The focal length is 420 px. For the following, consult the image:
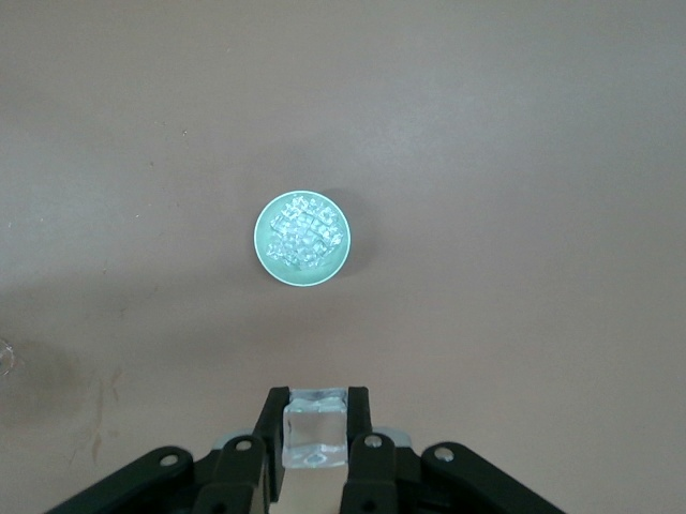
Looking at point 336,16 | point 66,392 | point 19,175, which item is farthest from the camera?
point 66,392

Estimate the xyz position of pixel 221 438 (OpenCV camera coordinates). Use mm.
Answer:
(-207, 300, 688)

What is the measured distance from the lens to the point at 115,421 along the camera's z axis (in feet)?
2.252

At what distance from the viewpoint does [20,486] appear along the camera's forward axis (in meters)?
0.711

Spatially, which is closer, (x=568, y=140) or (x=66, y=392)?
(x=568, y=140)

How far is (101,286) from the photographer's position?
0.646 metres

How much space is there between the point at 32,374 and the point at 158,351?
0.710ft

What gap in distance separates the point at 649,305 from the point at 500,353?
0.238 meters

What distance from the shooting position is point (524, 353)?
65.2 centimetres

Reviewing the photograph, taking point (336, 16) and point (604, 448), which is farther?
point (604, 448)

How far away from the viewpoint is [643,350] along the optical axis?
25.48 inches

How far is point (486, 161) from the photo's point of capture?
601 millimetres

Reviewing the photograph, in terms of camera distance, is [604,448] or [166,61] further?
[604,448]

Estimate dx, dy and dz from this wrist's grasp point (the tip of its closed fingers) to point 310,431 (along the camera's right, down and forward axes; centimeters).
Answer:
(-0.1, -0.1, -2.2)

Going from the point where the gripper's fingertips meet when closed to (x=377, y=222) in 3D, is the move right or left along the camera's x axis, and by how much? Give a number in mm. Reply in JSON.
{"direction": "right", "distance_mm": 59}

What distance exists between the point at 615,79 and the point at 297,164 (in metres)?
0.465

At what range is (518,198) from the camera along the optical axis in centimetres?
60.9

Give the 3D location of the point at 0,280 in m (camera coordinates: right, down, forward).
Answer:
(-0.544, 0.034, 0.648)

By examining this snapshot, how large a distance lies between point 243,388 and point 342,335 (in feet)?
0.604

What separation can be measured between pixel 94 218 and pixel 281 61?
1.203ft

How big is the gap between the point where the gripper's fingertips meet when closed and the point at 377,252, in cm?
47.2

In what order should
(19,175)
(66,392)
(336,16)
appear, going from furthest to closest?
(66,392), (19,175), (336,16)

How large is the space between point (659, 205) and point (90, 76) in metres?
0.851

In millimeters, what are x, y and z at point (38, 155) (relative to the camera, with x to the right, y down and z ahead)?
(-458, -154, 612)

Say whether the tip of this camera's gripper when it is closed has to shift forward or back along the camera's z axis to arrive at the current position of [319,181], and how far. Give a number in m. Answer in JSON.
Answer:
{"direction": "forward", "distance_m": 0.447}

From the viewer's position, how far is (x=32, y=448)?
0.698 metres

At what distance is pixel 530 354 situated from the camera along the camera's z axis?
0.652 metres
